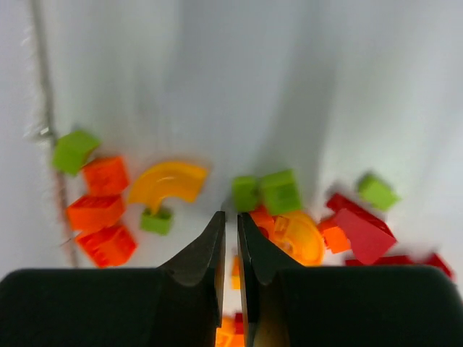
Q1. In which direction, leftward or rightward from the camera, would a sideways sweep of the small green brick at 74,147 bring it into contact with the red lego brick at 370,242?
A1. rightward

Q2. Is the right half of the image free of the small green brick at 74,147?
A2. yes

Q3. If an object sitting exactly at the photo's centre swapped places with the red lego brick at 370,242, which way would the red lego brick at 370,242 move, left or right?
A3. left

